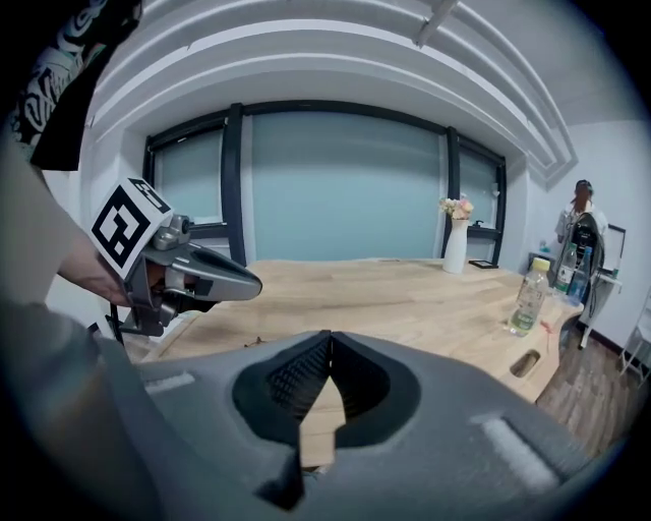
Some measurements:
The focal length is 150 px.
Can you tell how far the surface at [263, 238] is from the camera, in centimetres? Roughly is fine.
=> 81 centimetres
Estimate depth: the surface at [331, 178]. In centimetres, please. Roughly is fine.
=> 75 centimetres
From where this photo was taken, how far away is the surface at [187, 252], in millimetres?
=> 129 millimetres
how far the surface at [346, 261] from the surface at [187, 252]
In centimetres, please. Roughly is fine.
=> 58 centimetres
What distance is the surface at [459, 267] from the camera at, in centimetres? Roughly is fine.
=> 47 centimetres
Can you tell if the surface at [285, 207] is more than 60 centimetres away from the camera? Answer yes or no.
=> Yes
